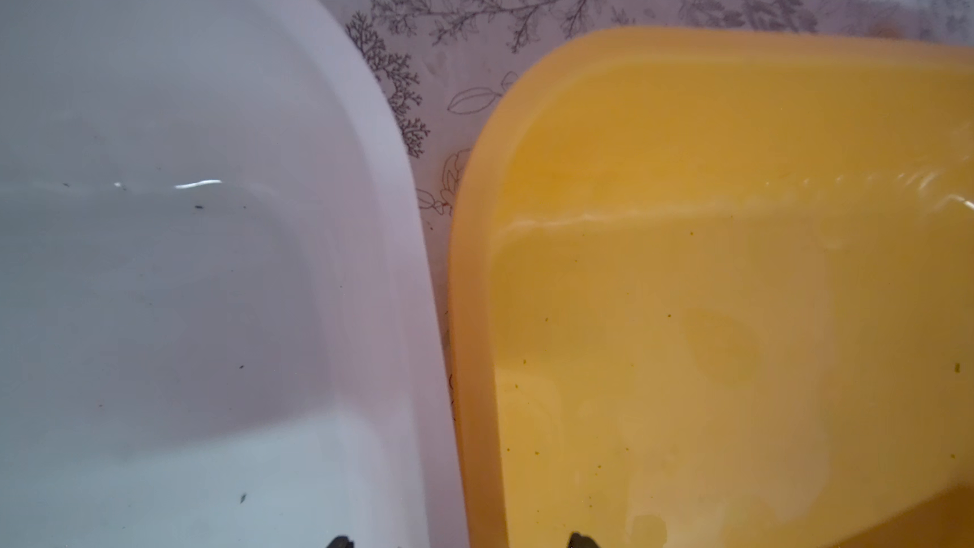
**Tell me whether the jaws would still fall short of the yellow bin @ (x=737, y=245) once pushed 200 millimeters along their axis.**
no

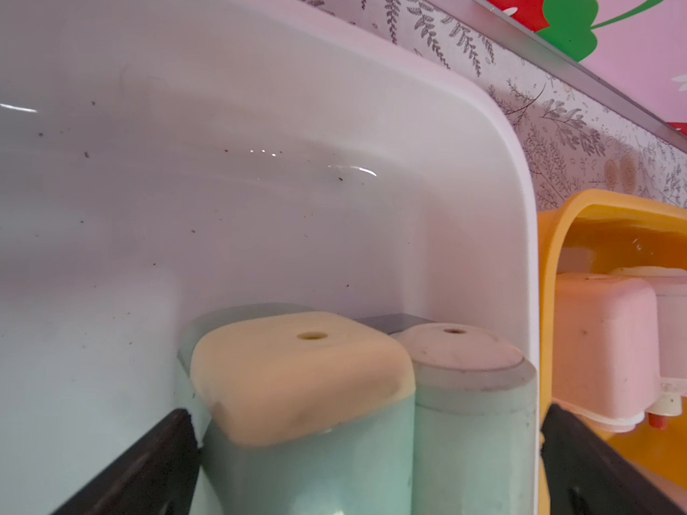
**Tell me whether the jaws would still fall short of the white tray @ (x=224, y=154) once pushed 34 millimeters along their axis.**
yes

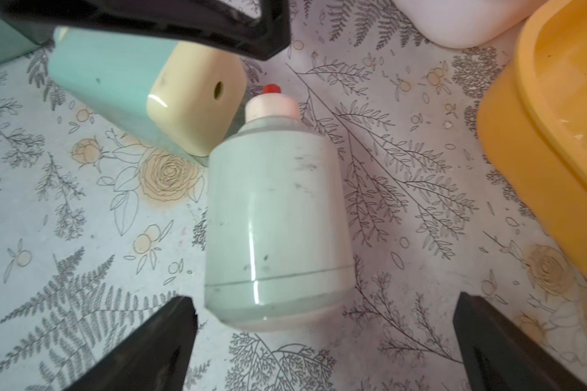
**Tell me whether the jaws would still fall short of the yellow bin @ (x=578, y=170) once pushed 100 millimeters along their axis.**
no

